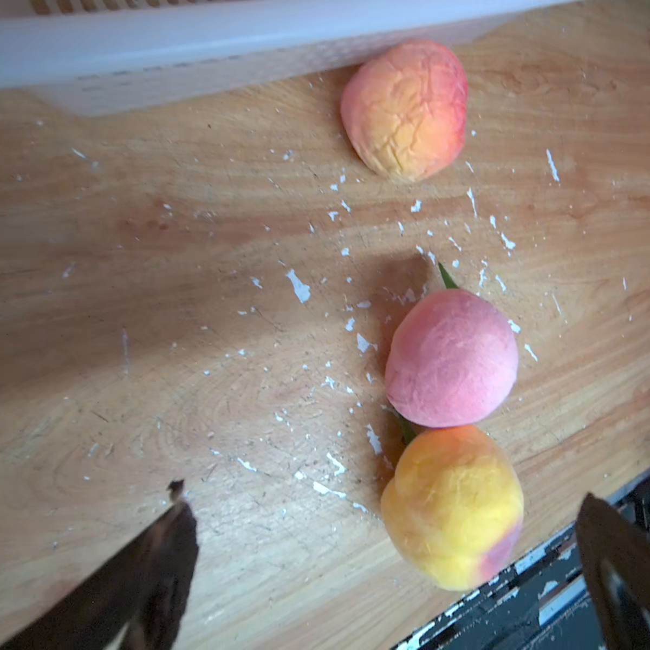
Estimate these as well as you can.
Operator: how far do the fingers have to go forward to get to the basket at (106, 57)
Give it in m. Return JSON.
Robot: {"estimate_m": 0.051}
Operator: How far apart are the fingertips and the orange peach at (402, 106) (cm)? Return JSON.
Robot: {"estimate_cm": 17.9}
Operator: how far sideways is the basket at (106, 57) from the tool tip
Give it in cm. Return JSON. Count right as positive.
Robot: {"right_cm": -7.0}
